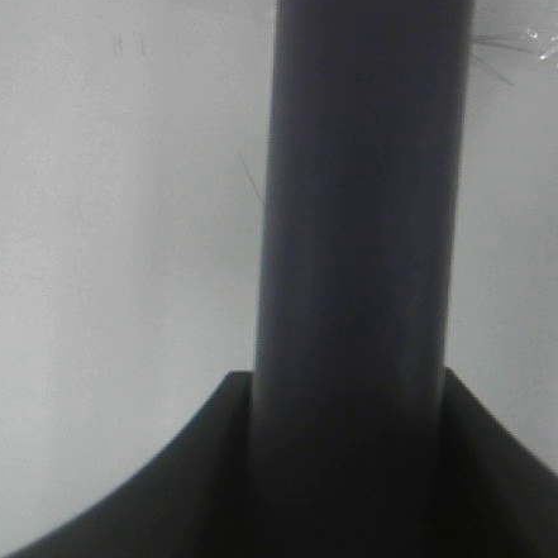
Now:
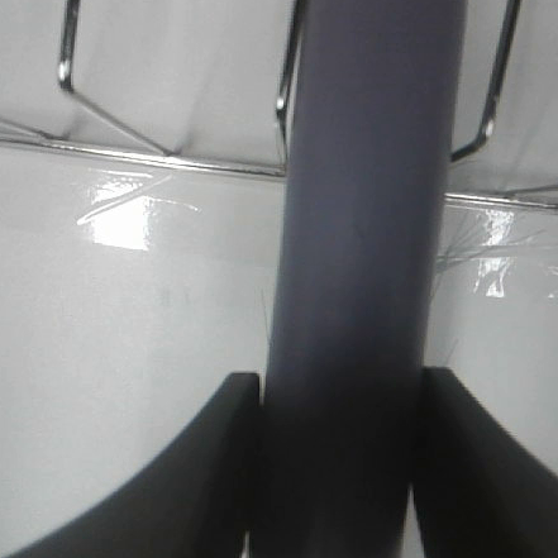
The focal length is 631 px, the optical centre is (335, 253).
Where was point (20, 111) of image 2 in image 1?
out of view
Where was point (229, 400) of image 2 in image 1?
on the gripper
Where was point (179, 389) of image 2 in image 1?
[136, 152]
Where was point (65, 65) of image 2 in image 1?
out of view
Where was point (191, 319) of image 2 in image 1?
[148, 72]
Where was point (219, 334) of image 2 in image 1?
[180, 91]
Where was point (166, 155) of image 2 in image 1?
out of view
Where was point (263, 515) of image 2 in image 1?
moved
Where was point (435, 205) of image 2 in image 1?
moved
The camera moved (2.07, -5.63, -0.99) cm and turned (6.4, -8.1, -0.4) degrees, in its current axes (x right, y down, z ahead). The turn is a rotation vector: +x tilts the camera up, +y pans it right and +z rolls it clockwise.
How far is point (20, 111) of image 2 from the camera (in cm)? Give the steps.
Match in image 1: out of view, so can't triangulate
Estimated depth ≈ 20.6 cm
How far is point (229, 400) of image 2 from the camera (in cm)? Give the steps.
Match in image 1: it moves with the camera, so can't triangulate
Estimated depth ≈ 10.2 cm
